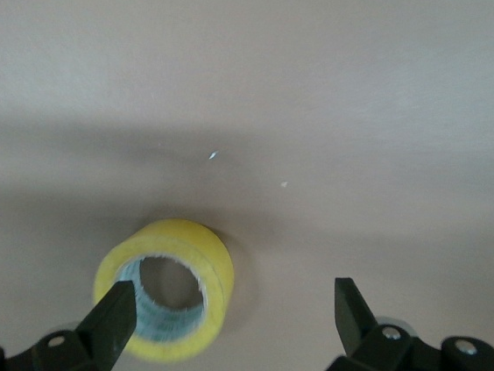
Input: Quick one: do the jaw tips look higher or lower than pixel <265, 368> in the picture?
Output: higher
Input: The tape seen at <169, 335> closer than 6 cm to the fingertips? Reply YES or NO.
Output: NO
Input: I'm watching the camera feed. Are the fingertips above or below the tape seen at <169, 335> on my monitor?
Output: above
